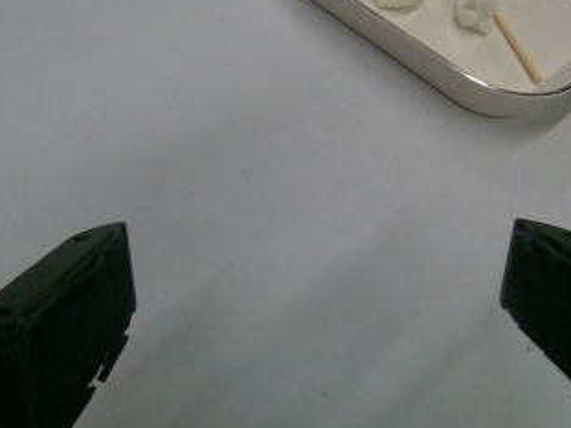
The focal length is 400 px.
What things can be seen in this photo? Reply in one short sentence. A pale tray holding a thin wooden stick and some whitish lumps sits on a light surface, with two dark gripper fingers at the edges.
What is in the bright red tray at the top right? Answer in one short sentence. The tray is off-white rather than red, and it holds a thin wooden stick and some whitish lumps.
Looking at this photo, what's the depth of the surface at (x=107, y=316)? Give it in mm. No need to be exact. ~77 millimeters
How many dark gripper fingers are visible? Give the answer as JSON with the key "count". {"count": 2}
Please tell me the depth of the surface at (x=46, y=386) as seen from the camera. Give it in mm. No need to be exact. ~59 millimeters
